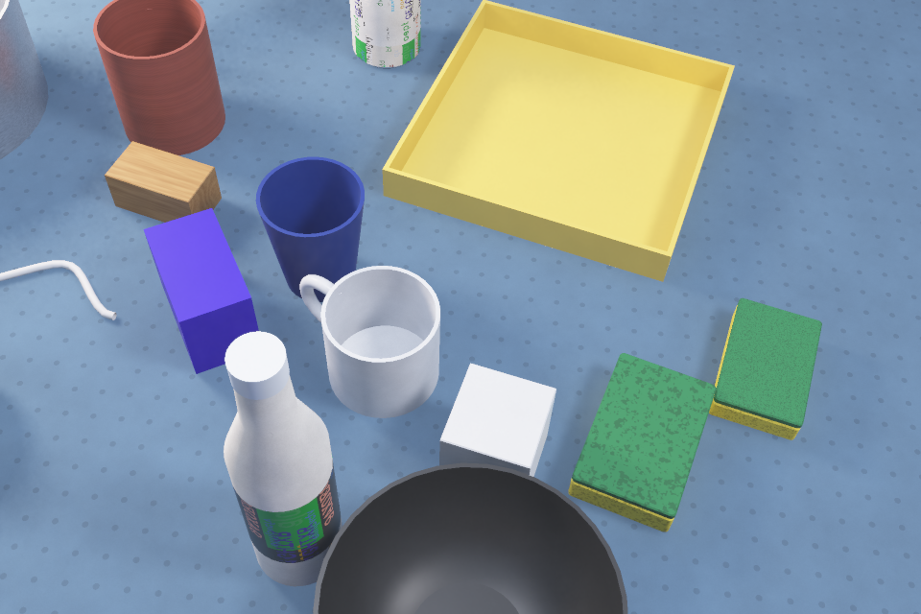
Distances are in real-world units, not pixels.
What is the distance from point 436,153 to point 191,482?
14.38 inches

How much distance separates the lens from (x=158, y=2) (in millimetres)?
877

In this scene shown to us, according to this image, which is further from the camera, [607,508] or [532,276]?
[532,276]

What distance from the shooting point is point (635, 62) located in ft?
3.226

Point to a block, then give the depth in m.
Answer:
(161, 183), 0.832 m

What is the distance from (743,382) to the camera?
2.471 ft

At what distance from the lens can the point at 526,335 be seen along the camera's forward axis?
31.58 inches

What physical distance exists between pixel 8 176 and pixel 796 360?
2.209 ft

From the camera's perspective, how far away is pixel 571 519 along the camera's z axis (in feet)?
2.125

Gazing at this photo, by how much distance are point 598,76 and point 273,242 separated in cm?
39.0

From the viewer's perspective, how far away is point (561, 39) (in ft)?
3.262

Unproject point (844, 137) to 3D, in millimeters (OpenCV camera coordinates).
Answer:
(356, -157, 945)

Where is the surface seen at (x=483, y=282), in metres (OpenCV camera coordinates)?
(0.018, -0.020, 0.832)

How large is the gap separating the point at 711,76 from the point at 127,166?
0.536 m

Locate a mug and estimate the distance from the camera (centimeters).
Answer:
[378,330], 79.5 centimeters

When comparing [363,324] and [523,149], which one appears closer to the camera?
[363,324]

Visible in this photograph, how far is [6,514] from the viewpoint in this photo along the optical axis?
0.700 metres

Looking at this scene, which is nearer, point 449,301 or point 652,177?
point 449,301

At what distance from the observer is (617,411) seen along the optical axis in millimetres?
731
